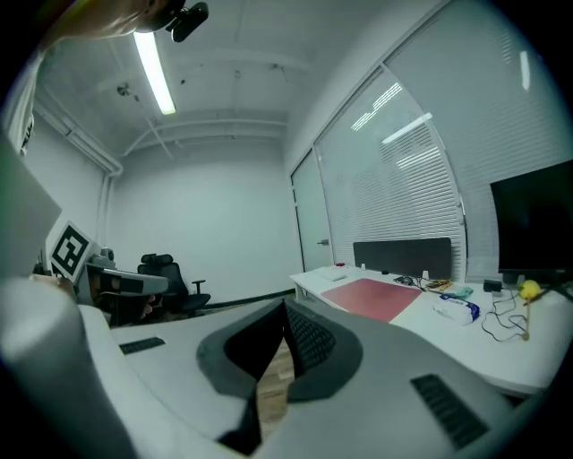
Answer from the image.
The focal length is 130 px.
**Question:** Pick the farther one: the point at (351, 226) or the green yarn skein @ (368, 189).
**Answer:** no green yarn skein in view

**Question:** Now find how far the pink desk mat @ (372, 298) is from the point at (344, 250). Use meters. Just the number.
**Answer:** 0.80

